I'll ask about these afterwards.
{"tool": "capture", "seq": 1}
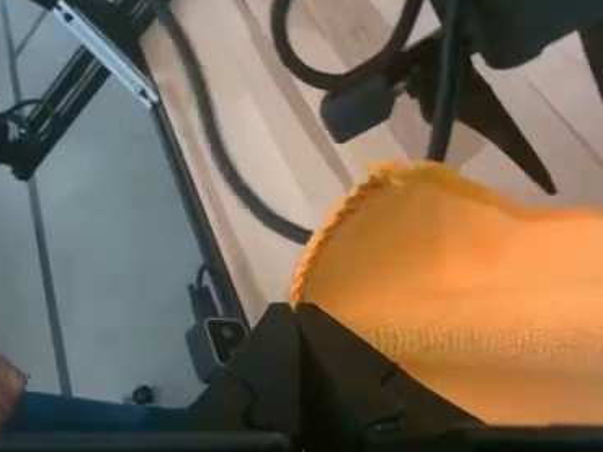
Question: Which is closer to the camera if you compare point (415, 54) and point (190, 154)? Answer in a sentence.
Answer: Between point (415, 54) and point (190, 154), the one that comes first in depth is point (415, 54).

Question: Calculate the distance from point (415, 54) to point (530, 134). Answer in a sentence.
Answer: A string stretched from point (415, 54) to point (530, 134) would measure 6.2 inches.

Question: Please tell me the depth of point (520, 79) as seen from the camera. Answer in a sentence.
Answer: The camera sees point (520, 79) at a depth of 14.5 inches.

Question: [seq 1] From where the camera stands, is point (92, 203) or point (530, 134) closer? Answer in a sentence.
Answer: Between point (92, 203) and point (530, 134), the one more in the foreground is point (530, 134).

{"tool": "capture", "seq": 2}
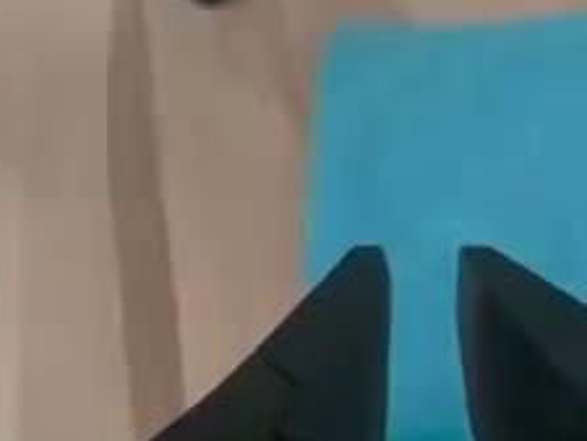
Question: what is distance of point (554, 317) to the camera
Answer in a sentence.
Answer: In this image, the depth of point (554, 317) is roughly 3.2 inches.

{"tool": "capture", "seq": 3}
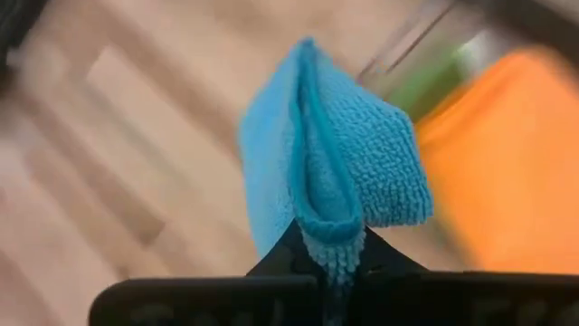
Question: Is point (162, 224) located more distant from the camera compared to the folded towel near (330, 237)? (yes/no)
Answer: yes

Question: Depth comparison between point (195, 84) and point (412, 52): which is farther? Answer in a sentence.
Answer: As for point (195, 84) and point (412, 52), the farther away is point (195, 84).

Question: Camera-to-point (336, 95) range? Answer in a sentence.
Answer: Point (336, 95) lies at roughly 4.4 inches from the camera.

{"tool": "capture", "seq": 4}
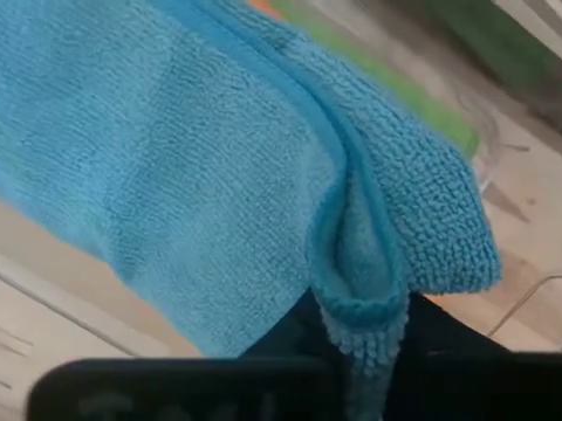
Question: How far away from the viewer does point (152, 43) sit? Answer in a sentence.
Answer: Point (152, 43) is at a depth of 4.6 inches.

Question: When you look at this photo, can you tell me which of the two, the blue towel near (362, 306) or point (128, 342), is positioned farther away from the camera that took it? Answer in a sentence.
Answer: Between the blue towel near (362, 306) and point (128, 342), the greater distance from the camera belongs to point (128, 342).

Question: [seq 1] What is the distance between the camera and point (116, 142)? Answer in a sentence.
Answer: Measured from the camera, point (116, 142) is 82.3 inches away.

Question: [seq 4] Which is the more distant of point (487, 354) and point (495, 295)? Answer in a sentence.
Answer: Between point (495, 295) and point (487, 354), the one that lies farther from the camera is point (495, 295).

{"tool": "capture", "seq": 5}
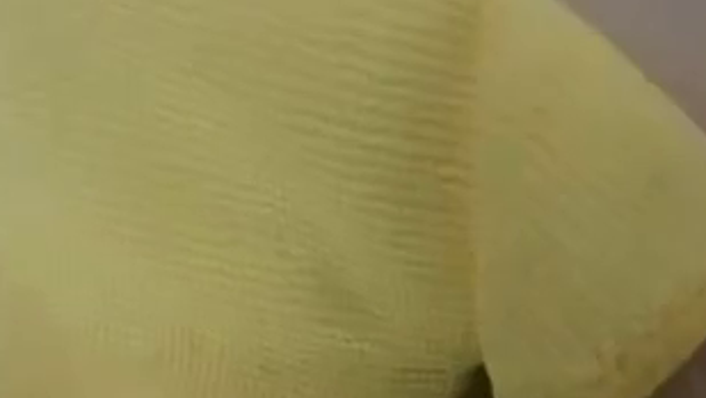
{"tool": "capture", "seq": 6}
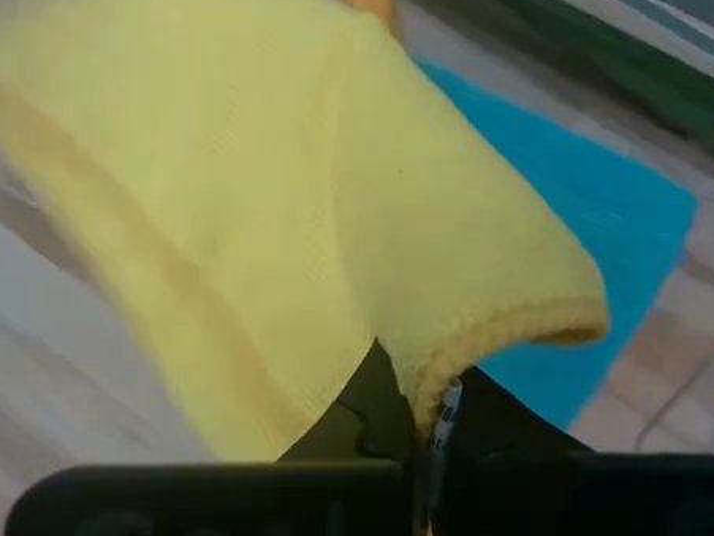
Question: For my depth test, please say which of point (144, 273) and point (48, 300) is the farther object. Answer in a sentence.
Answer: Between point (144, 273) and point (48, 300), the more distant from the lens is point (48, 300).

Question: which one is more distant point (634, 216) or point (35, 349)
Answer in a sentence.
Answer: Between point (634, 216) and point (35, 349), the more distant from the lens is point (35, 349).

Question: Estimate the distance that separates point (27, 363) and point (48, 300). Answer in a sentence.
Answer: Point (27, 363) and point (48, 300) sit about 1.7 inches from each other.

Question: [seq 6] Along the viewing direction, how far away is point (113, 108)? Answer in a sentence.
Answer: The picture puts point (113, 108) at a depth of 7.4 inches.

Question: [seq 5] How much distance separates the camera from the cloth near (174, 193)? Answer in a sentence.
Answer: The cloth near (174, 193) is at a depth of 3.9 inches.

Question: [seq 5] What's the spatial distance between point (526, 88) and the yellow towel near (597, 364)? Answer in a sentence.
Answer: The straight-line distance between point (526, 88) and the yellow towel near (597, 364) is 1.3 inches.

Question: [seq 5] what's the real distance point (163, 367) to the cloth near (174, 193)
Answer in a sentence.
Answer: The distance of point (163, 367) from the cloth near (174, 193) is about 1.0 inches.

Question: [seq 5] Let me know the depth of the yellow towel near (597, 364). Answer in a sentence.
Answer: The yellow towel near (597, 364) has a depth from the camera of 3.3 inches.

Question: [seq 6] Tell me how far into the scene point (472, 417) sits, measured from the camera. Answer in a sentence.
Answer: The distance from the camera to point (472, 417) comes out to 2.7 inches.

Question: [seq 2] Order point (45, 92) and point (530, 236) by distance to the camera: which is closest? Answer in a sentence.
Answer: Point (45, 92) and point (530, 236) differ in depth, and the closer of them is point (530, 236).

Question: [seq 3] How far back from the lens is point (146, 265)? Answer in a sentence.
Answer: The depth of point (146, 265) is 11.5 inches.

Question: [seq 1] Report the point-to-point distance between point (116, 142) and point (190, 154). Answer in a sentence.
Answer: A straight line from point (116, 142) to point (190, 154) would be 66.4 inches long.

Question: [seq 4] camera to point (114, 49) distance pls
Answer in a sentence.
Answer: Looking through the camera, point (114, 49) is about 4.8 inches away.

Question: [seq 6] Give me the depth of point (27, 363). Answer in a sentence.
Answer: Point (27, 363) is at a depth of 12.2 inches.

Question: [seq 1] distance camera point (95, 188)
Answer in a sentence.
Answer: The range from the camera to point (95, 188) is 83.0 inches.

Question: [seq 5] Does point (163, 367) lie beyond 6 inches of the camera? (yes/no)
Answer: no

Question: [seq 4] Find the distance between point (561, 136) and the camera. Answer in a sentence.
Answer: The distance from the camera to point (561, 136) is 7.3 inches.

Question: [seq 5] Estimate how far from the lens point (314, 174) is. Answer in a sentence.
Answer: Point (314, 174) lies at roughly 3.6 inches from the camera.

